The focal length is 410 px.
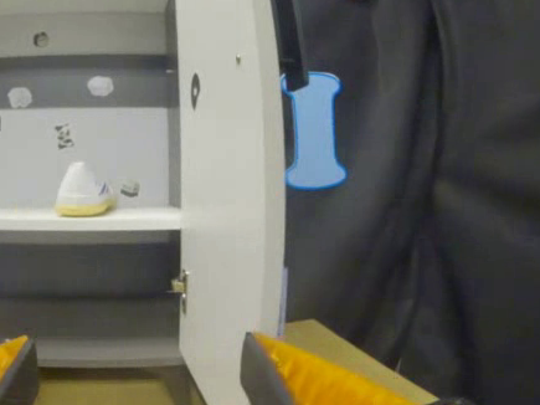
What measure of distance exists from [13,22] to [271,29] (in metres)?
0.67

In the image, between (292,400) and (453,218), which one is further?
(453,218)

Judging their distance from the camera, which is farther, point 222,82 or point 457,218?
point 457,218

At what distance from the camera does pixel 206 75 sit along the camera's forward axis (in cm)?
34.8

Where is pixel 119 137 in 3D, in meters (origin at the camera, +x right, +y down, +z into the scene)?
(-0.284, -0.142, 0.710)

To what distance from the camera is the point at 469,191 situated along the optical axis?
1.01m

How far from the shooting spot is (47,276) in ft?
2.10

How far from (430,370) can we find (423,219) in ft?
1.73

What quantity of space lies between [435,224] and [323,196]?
0.40 metres

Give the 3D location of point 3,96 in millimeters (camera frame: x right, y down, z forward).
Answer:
(-495, -232, 603)

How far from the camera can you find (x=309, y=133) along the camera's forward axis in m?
0.95

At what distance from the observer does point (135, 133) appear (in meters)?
0.72

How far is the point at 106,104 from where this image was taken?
27.28 inches

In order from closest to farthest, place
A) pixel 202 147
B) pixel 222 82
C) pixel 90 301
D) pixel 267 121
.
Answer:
pixel 267 121, pixel 222 82, pixel 202 147, pixel 90 301

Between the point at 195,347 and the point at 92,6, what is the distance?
2.318 feet

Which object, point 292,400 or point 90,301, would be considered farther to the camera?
point 90,301

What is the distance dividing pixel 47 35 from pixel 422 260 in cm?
117.1

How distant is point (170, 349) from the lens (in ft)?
1.50

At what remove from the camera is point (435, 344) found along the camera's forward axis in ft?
3.57

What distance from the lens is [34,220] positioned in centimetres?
40.1

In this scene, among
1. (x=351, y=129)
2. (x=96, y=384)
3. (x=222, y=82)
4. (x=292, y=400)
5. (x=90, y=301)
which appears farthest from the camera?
(x=351, y=129)

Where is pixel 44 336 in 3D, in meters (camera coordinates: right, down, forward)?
(-0.285, 0.212, 0.441)

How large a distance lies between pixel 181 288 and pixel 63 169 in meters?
0.40
